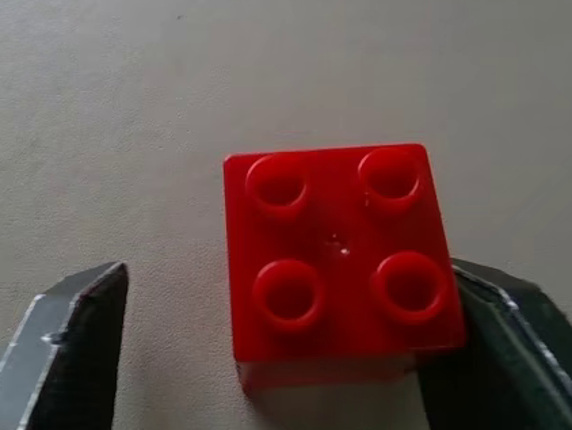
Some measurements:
From the lens, the red cube at pixel (340, 252) is about 8.3 cm away.
Measured from the camera, pixel (86, 158) is 12.1 cm away.
The vector from the red cube at pixel (340, 252) to pixel (129, 115) has a length of 7.0 cm.
Comparing pixel (98, 29) and pixel (342, 243), the smaller distance from the camera belongs to pixel (342, 243).
The distance between the camera and pixel (344, 130) comes out to 12.9 cm.
From the viewpoint of this photo, pixel (441, 243) is 8.4 cm away.
The Euclidean distance from pixel (86, 158) to pixel (98, 29) measures 4.0 cm.
